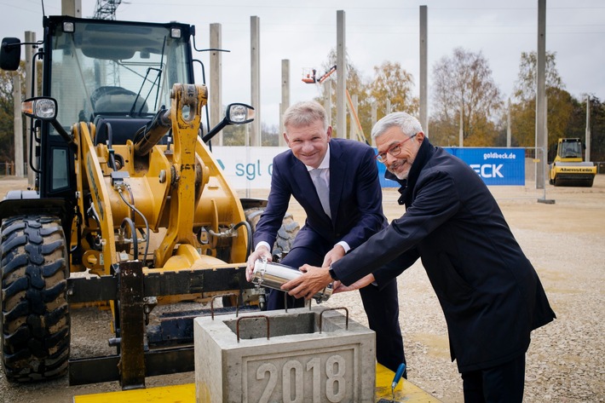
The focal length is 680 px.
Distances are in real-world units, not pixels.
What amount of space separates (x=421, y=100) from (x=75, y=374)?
1900cm

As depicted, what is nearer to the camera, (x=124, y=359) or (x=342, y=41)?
(x=124, y=359)

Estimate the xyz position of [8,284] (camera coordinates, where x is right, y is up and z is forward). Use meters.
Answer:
(-2.12, -0.60, 4.93)

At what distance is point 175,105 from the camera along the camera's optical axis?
5.02m

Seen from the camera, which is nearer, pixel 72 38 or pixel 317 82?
pixel 72 38

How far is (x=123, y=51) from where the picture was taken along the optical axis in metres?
7.12

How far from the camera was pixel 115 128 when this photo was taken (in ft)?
22.5

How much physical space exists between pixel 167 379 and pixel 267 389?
2.81 meters

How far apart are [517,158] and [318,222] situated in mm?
18381

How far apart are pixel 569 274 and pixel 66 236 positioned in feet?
22.2

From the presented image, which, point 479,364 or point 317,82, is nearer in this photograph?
point 479,364

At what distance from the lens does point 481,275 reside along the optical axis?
3262mm

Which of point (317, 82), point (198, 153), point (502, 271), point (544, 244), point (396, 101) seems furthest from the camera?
point (396, 101)

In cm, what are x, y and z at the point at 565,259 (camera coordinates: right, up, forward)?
(422, -93, 1095)

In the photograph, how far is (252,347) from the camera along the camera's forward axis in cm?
295

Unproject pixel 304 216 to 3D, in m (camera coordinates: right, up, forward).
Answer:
(0.05, -0.40, 17.59)

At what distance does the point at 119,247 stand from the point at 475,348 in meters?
3.43

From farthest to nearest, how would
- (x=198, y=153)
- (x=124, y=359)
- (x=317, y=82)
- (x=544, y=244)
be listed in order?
1. (x=317, y=82)
2. (x=544, y=244)
3. (x=198, y=153)
4. (x=124, y=359)

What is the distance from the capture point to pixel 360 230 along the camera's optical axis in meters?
4.26

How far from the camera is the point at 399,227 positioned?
329cm

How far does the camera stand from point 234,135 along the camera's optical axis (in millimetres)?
68000

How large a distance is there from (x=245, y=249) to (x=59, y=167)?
2.38 meters

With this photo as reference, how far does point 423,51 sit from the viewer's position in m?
22.1
